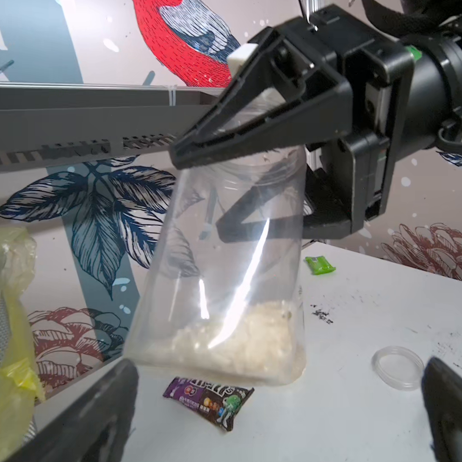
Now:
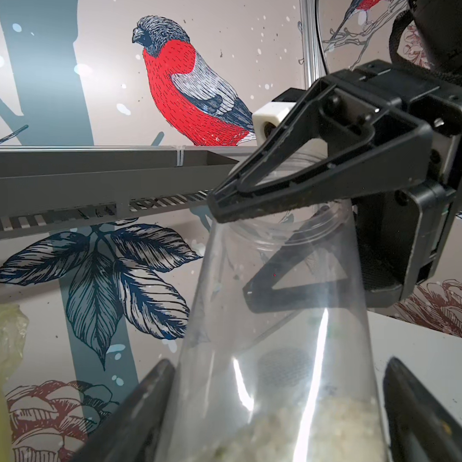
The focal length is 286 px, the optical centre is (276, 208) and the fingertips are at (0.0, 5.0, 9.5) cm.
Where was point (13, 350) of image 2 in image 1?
[25, 268]
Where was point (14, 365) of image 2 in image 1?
[28, 280]
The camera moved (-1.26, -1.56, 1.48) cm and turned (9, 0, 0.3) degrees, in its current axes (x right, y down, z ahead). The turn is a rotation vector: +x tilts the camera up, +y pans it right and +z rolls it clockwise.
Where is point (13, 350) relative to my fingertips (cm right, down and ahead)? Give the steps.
Match in image 1: (25, 268)
Lens distortion: small, but non-square pixels can throw off triangulation
Depth: about 21.6 cm
Right of the camera: about -20.0 cm
Down from the camera: about 10.1 cm
Offset = (right, down, depth) - fingertips = (-20.0, 10.1, 21.6) - (0.0, 5.0, 9.5) = (-20.0, 5.1, 12.1) cm
Is that point where the fingertips would close? no
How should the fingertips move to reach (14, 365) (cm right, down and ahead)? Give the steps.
Match in image 1: (28, 280)
Lens distortion: small, but non-square pixels can throw off triangulation
Depth: about 21.6 cm
Right of the camera: about -19.9 cm
Down from the camera: about 11.2 cm
Offset = (right, down, depth) - fingertips = (-19.9, 11.2, 21.6) - (0.0, 5.0, 9.5) = (-19.9, 6.2, 12.1) cm
Is that point where the fingertips would close? no
